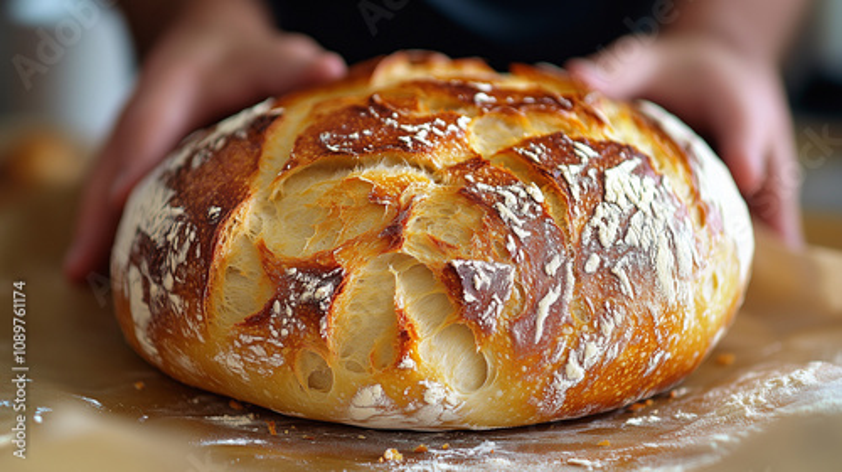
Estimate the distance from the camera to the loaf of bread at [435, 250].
~455 millimetres

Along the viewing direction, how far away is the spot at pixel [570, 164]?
~480 millimetres

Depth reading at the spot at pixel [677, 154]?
~519 millimetres

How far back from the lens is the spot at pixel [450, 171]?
~474 millimetres

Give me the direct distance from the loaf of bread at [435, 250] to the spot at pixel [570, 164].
~67 millimetres

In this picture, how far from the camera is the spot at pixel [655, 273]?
~477 millimetres

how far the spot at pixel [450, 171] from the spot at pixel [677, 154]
~108 millimetres

